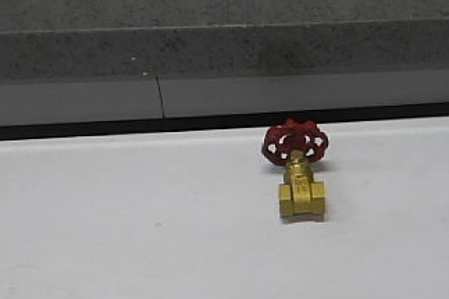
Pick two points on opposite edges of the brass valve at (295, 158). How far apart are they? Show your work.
True span ~ 7.4 cm
Opposite edges: (295, 121), (295, 214)
Apparent span = 214 - 121 = 93 px
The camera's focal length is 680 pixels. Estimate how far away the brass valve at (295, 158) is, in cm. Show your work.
Depth = focal length * true span / apparent span = 680 * 7.4 / 93 = 54.1 cm
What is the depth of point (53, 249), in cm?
48.1
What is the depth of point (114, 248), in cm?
48.4
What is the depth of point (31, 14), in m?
0.529
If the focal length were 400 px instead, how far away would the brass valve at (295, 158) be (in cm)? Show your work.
Depth = focal length * true span / apparent span = 400 * 7.4 / 93 = 31.8 cm
